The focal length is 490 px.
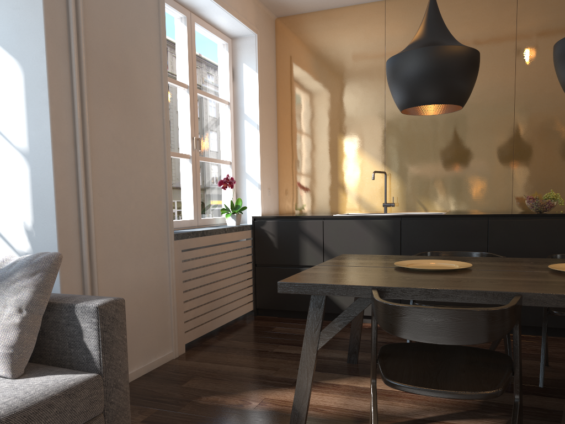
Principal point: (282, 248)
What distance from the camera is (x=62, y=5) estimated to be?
2.28m

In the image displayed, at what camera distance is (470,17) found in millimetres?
4131

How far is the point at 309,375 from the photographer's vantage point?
2007 millimetres

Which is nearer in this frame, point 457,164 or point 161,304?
point 161,304

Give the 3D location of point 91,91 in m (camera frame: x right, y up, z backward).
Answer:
(-0.97, 0.79, -2.46)

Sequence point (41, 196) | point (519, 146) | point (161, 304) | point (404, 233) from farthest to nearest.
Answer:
point (519, 146)
point (404, 233)
point (161, 304)
point (41, 196)

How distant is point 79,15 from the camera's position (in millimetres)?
2346

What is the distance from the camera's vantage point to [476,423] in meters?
2.18

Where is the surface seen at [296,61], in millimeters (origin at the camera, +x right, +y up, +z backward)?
(130, 1811, -4709)

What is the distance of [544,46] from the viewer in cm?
396

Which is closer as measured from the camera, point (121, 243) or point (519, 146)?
point (121, 243)

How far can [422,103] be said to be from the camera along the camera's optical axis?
213cm

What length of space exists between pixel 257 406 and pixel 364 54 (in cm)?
340

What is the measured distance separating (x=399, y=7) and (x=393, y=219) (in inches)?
77.7

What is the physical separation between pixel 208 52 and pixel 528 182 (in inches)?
690

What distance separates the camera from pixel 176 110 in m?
48.7

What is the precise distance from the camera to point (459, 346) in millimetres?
1946

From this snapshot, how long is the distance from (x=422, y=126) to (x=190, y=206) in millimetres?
10541

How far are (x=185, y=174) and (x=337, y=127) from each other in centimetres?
2194

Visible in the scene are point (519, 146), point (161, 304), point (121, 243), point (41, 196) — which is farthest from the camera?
point (519, 146)

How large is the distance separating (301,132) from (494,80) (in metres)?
1.74

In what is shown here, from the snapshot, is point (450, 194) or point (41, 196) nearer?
point (41, 196)

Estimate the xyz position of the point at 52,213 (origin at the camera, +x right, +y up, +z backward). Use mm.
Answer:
(-1075, 165, -2277)
